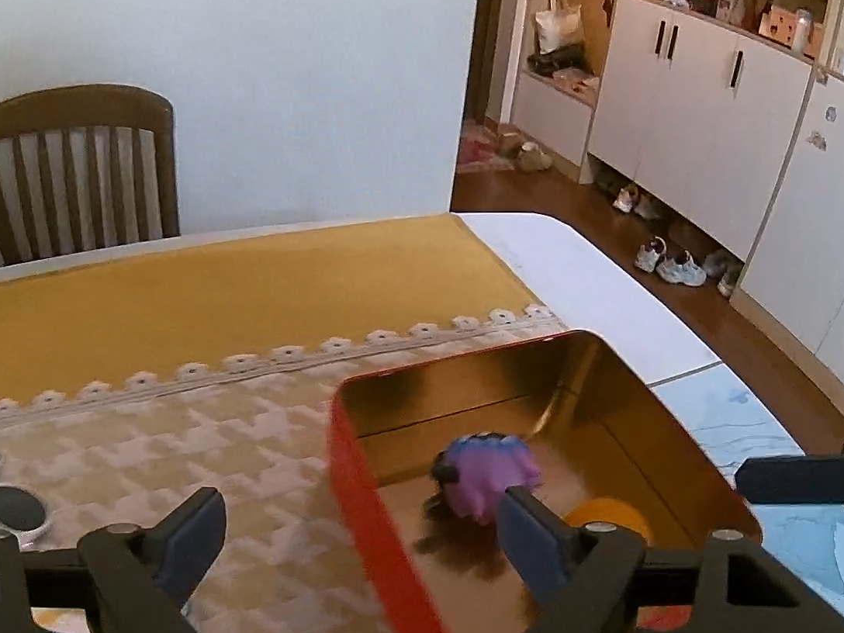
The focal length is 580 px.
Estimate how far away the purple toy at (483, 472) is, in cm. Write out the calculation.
Actual span: about 5.0 cm
Edges: (445, 503), (524, 441)
Span in the image = sqrt((524 - 445)^2 + (503 - 441)^2) = 100 px
Distance from the camera = focal length * actual span / span in the image = 580 * 5.0 / 100 = 29.0 cm
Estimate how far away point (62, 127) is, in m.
0.89
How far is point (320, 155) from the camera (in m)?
1.21
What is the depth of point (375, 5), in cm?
102.4
